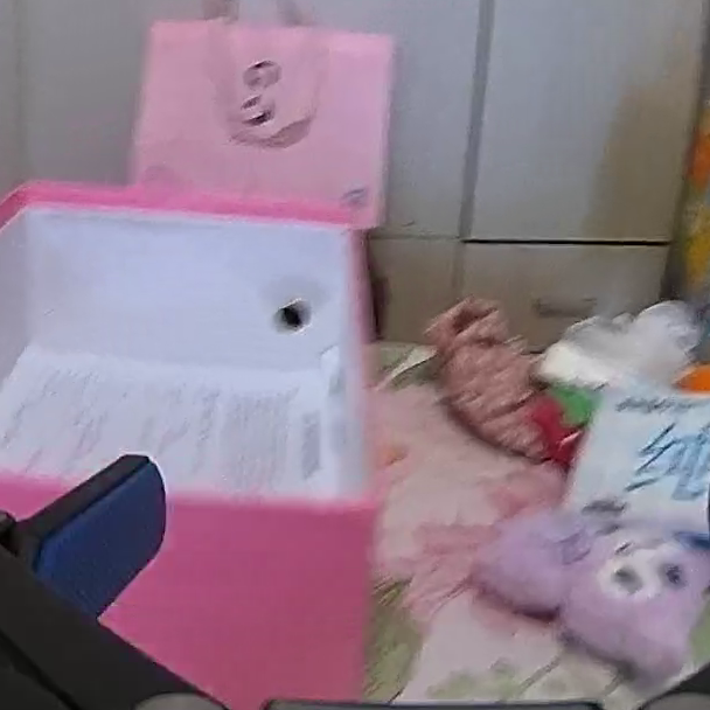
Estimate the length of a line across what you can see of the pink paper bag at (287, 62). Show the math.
True size ≈ 32.3 cm
Edges: (148, 35), (390, 83)
Size in the image = √((390 - 148)² + (83 - 35)²) = 247 px
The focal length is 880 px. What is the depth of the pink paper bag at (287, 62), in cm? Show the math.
Distance from the camera = focal length · true size / size in the image = 880 · 32.3 / 247 = 115.1 cm
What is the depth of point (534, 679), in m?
0.324
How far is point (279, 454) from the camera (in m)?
0.451
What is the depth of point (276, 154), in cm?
107.5
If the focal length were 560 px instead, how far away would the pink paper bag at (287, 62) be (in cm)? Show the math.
Distance from the camera = focal length · true size / size in the image = 560 · 32.3 / 247 = 73.2 cm
